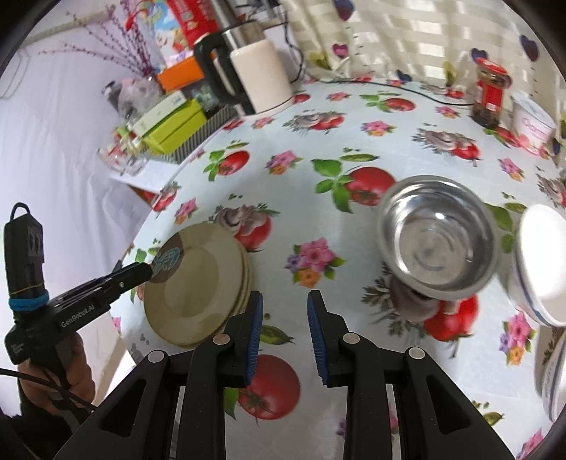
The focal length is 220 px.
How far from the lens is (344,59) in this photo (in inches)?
15.87

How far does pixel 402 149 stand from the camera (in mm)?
259

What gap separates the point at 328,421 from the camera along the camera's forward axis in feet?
0.446

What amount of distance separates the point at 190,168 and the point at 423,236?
43.9 centimetres

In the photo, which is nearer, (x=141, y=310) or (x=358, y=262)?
(x=358, y=262)

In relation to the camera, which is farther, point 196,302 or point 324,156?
point 324,156

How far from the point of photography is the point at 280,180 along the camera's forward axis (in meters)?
0.302

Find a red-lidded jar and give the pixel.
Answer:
(489, 95)

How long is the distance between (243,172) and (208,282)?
197mm

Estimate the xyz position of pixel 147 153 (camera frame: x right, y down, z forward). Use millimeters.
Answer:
(-436, -283, 566)

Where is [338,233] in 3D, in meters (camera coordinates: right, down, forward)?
(0.060, -0.008, 0.229)

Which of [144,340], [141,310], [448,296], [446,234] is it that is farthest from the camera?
[141,310]

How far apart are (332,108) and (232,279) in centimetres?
38.2

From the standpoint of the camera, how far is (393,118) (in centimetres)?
30.5

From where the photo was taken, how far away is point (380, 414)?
0.041m

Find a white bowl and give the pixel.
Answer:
[541,265]

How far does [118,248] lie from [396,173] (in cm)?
127.8

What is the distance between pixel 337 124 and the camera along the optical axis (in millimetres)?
334

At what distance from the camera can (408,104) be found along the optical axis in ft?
1.042

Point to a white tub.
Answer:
(531,124)

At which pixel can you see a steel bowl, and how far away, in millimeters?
[439,237], 184 millimeters
